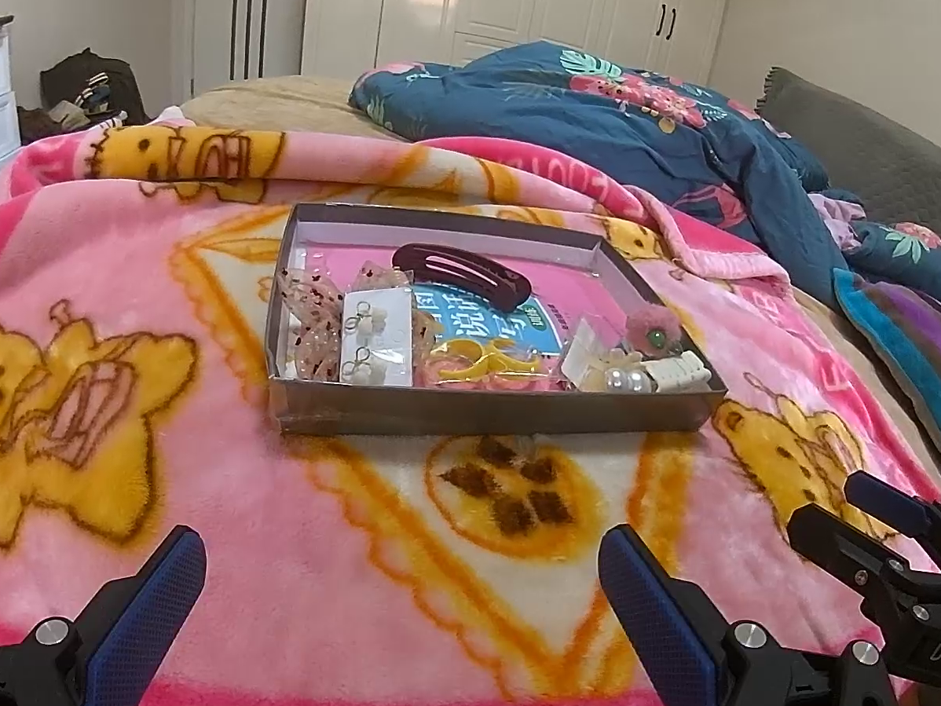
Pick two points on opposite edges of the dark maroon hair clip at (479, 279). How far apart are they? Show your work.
Actual size: about 11.0 cm
Endpoints: (395, 251), (529, 296)
Apparent size = sqrt((529 - 395)^2 + (296 - 251)^2) = 141 px
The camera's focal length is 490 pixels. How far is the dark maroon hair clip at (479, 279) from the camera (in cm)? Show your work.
Depth = focal length * actual size / apparent size = 490 * 11.0 / 141 = 38.2 cm
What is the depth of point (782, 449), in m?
0.295
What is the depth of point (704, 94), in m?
0.879
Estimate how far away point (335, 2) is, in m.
1.881
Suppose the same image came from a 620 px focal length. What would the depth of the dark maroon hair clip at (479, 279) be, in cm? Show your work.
Depth = focal length * actual size / apparent size = 620 * 11.0 / 141 = 48.4 cm
